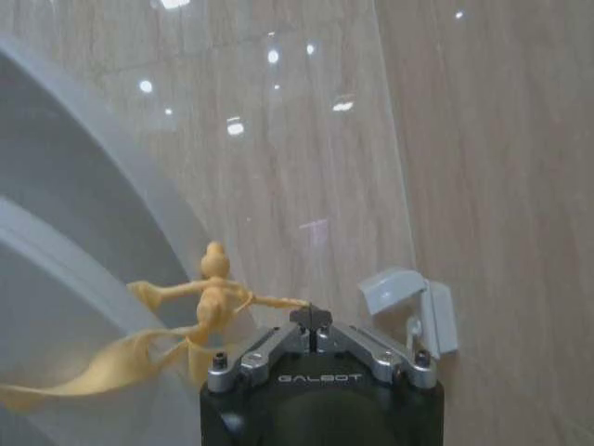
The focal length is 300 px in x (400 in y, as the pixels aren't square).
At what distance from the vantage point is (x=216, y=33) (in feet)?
2.215

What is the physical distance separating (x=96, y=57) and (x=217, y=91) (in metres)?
0.284

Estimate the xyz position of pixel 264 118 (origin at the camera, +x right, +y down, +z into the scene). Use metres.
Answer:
(-0.084, -0.183, 0.664)

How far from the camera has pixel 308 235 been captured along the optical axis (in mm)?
649

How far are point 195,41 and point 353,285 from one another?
1.774 ft

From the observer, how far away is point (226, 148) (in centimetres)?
66.1

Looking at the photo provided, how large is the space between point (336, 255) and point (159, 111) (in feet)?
1.517

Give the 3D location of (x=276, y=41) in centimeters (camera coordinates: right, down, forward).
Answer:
(-5.9, -31.8, 67.6)

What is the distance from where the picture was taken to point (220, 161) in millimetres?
660

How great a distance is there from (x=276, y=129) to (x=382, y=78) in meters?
0.250

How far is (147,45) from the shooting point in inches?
26.49

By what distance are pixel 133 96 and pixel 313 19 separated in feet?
1.402

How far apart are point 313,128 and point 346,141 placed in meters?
0.076

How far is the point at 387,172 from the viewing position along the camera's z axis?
64.6 centimetres

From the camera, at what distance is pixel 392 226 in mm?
642

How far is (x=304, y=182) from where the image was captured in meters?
0.655

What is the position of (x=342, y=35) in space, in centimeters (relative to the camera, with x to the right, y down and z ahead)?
(9.0, -32.5, 67.2)

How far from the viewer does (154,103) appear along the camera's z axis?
2.195 feet
